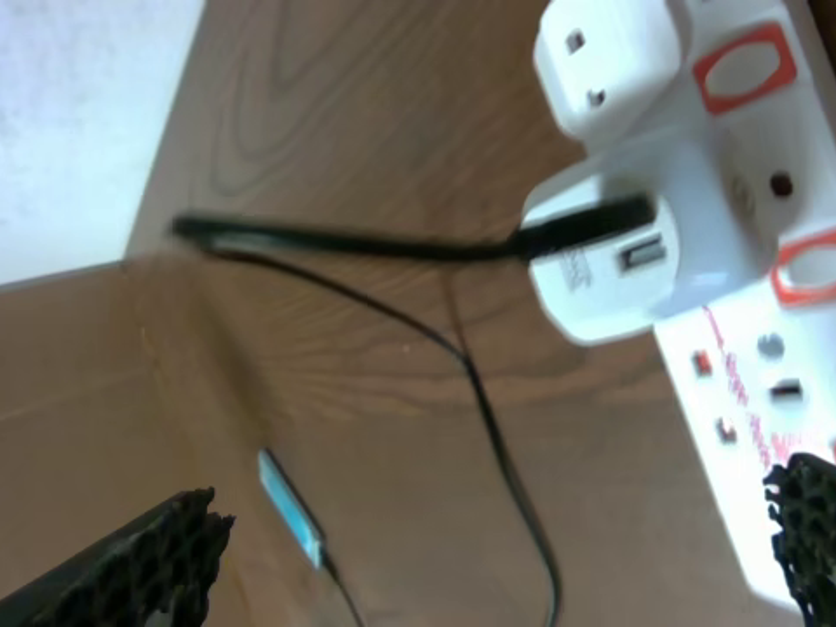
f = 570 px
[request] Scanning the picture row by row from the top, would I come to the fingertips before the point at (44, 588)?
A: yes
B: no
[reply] A
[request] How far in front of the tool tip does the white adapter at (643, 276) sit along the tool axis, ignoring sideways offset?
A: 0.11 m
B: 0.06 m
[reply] B
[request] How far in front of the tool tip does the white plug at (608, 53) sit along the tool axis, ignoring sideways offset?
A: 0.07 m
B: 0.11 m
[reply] B
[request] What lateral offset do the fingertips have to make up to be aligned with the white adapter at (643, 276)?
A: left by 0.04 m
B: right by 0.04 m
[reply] B
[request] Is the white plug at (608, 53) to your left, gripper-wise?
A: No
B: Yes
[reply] A
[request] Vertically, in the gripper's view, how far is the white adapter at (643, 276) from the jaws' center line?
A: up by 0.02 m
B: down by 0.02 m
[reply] A
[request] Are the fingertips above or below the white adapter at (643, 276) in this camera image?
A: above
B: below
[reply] B
